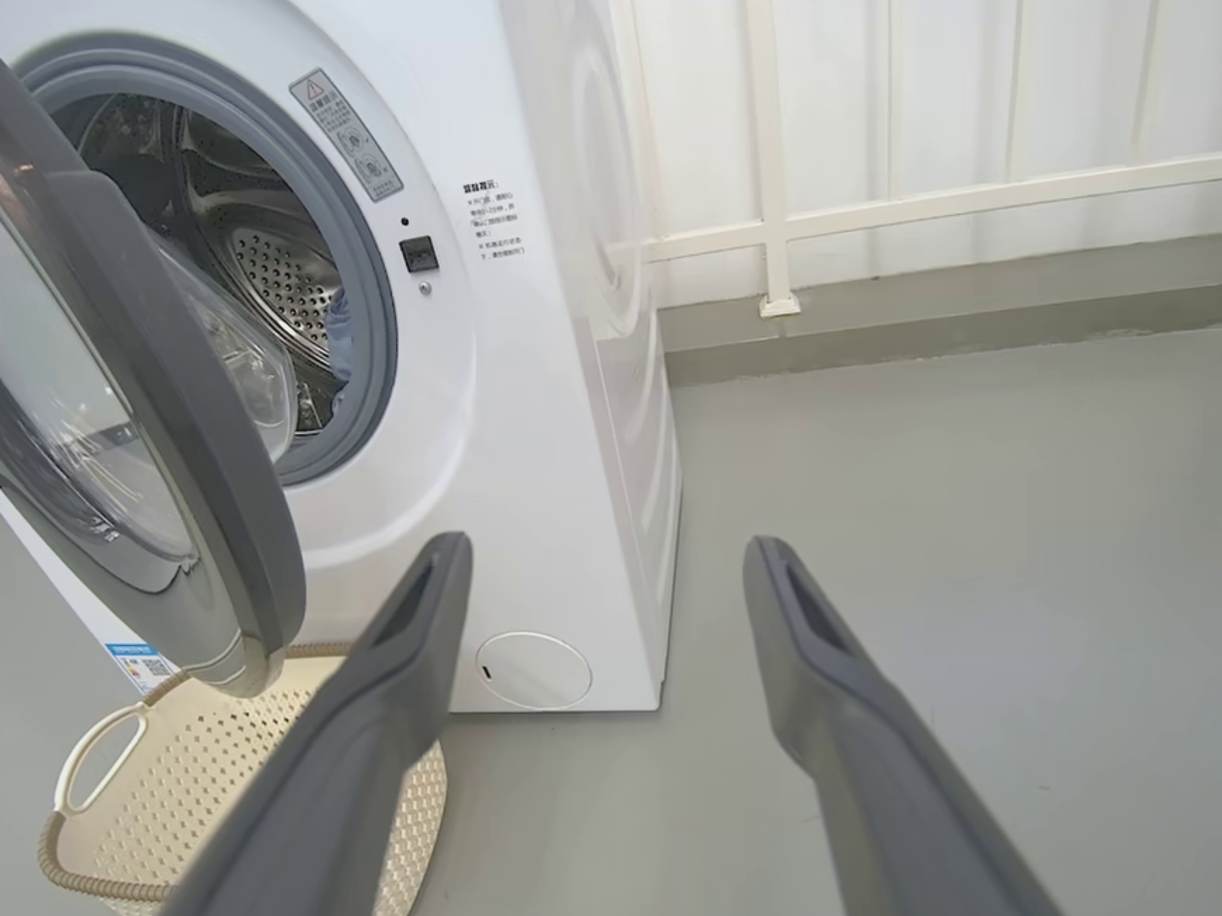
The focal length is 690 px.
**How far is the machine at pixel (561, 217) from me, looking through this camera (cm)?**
43.6 centimetres.

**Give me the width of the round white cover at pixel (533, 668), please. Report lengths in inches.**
4.0 inches.

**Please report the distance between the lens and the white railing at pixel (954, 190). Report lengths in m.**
1.127 metres.

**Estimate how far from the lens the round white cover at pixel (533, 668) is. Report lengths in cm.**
60.7 centimetres.

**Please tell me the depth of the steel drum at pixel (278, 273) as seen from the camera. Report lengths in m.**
0.799 metres.

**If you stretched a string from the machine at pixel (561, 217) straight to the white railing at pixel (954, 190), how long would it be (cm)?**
97.0 centimetres.

